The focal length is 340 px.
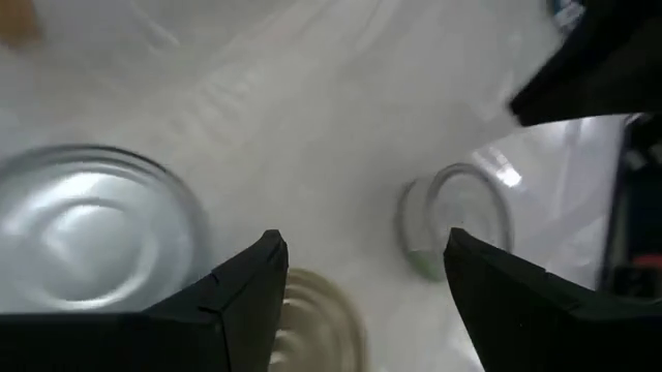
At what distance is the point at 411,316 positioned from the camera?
0.231m

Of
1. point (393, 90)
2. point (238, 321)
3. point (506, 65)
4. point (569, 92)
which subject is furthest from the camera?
point (506, 65)

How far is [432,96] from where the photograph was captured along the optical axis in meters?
0.297

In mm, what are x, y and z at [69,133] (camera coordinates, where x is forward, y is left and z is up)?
(160, 128, 27)

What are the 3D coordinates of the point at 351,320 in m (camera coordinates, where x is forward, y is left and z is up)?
(0.159, -0.008, -0.063)

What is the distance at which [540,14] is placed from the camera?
0.442 meters

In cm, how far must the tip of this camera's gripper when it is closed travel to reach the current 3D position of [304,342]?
7.0

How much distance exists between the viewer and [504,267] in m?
0.076

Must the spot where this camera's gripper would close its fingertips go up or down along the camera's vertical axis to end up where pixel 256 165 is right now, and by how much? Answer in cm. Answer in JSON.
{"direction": "up", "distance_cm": 3.3}

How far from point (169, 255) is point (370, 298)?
0.125 m

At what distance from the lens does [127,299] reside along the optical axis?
15.6 cm

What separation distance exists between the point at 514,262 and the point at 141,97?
190 mm

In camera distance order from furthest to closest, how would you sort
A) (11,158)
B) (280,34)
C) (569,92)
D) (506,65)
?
(506,65) > (280,34) > (569,92) > (11,158)

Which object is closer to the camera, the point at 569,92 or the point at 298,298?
the point at 298,298

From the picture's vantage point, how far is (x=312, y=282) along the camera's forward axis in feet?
0.519

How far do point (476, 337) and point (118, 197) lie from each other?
0.543 feet

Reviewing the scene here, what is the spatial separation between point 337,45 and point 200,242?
17.6 cm

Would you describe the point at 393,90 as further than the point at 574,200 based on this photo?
No

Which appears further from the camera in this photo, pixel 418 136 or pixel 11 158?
pixel 418 136

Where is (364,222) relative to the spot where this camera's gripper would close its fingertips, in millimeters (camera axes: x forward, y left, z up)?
(121, -11, -4)

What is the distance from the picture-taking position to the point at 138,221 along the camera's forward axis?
0.165 m

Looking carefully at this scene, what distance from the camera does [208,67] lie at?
20.2cm

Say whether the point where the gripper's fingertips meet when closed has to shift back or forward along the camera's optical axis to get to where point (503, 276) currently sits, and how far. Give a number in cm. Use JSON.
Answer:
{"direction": "back", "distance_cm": 3.6}

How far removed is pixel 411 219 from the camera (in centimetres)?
24.9

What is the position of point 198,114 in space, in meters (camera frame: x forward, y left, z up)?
(0.192, 0.078, 0.043)

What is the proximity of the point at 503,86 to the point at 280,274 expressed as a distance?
354 mm

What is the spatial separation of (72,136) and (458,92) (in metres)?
0.298
